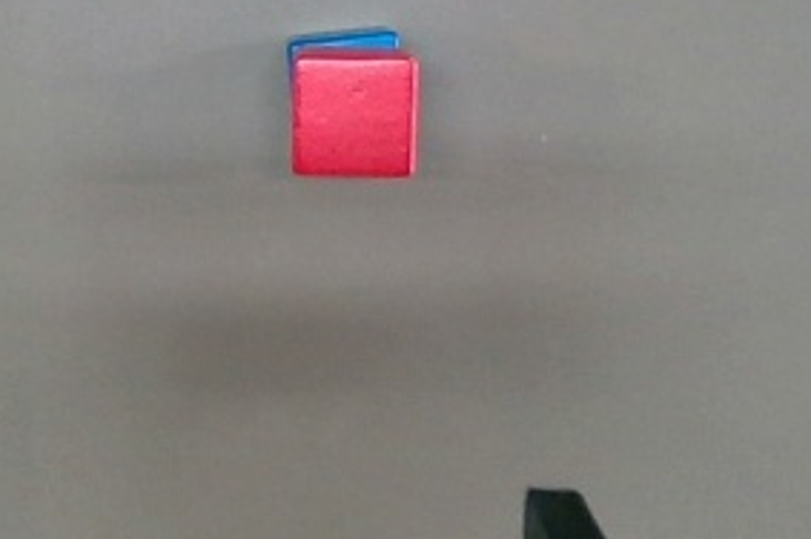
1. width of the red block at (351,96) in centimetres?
about 4.9 cm
